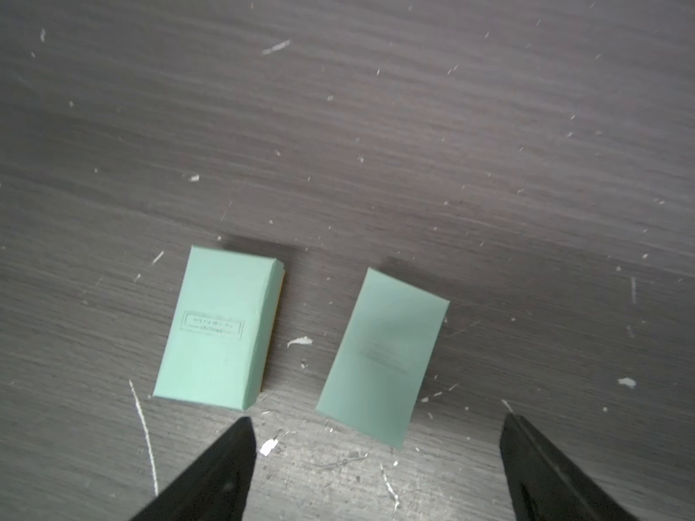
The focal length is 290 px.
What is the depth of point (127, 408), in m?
0.183
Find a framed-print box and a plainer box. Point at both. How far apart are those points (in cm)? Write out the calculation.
Framed-print box: pixel (217, 326), depth ≈ 16.4 cm
Plainer box: pixel (383, 351), depth ≈ 15.6 cm
Offset across the image ≈ 9.4 cm
Depth offset = 16.4 − 15.6 = 0.8 cm
Straight-line distance = √(offset across the image² + depth offset²) = √(9.4² + 0.8²) = 9.4 cm
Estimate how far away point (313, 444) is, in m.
0.178
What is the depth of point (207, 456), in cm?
7.7
